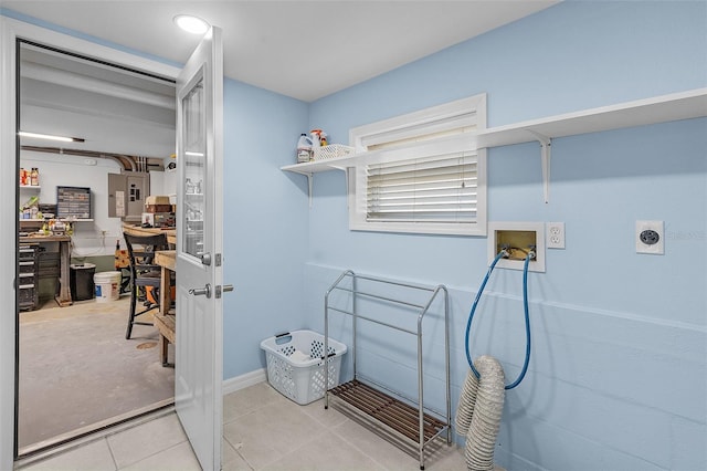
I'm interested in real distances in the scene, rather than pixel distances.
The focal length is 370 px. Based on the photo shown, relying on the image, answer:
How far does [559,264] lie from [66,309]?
550 centimetres

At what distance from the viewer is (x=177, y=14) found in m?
1.69

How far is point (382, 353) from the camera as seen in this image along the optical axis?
234 cm

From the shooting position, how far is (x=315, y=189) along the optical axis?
2.85 meters

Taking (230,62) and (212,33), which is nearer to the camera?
(212,33)

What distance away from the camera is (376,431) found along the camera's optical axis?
80.2 inches

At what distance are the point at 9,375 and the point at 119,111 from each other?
210 centimetres

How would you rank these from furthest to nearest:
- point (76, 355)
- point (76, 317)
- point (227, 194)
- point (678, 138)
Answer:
point (76, 317)
point (76, 355)
point (227, 194)
point (678, 138)

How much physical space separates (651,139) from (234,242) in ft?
7.42

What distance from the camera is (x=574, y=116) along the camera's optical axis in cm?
131

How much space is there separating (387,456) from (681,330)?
1371 millimetres

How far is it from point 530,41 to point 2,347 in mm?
2767

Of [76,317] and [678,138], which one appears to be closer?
[678,138]

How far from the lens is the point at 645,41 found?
1.38 m

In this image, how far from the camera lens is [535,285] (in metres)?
1.67

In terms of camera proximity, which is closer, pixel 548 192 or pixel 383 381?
pixel 548 192

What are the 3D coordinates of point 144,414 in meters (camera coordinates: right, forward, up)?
(-1.25, 2.19, -1.07)

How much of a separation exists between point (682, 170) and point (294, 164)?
2224mm

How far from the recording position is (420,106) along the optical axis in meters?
2.13

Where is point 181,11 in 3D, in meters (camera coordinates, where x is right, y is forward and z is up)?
(-0.78, 1.67, 1.02)

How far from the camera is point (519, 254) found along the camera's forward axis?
68.3 inches

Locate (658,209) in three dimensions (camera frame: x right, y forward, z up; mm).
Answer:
(1140, 1369, 97)

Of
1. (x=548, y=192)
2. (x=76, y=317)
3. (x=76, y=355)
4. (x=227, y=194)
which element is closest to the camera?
(x=548, y=192)
